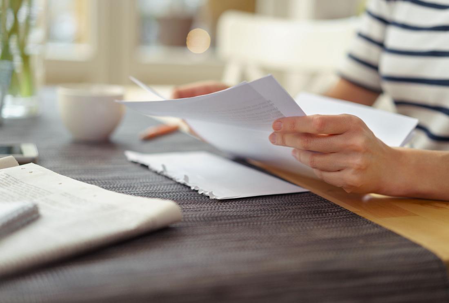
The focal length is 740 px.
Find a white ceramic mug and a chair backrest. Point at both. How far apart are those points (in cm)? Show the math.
White ceramic mug: at (90, 110), depth ≈ 102.7 cm
Chair backrest: at (281, 43), depth ≈ 198.4 cm
Offset across the image ≈ 40.8 cm
Depth offset = 198.4 − 102.7 = 95.7 cm
Distance = √(offset across the image² + depth offset²) = √(40.8² + 95.7²) = 104.0 cm
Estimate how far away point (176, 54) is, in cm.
279.7
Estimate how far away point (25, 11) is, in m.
1.121
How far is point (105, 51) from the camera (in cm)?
257.6
